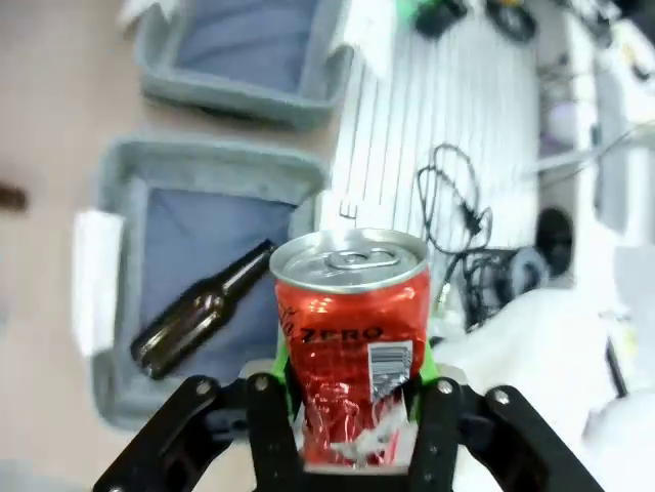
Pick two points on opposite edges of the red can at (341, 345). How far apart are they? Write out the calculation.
Real size ≈ 4.2 cm
Edges: (289, 354), (426, 332)
Size in pixels = sqrt((426 - 289)^2 + (354 - 332)^2) = 139 px
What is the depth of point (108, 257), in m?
0.337
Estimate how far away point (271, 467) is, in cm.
7.6
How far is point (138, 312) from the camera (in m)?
0.365
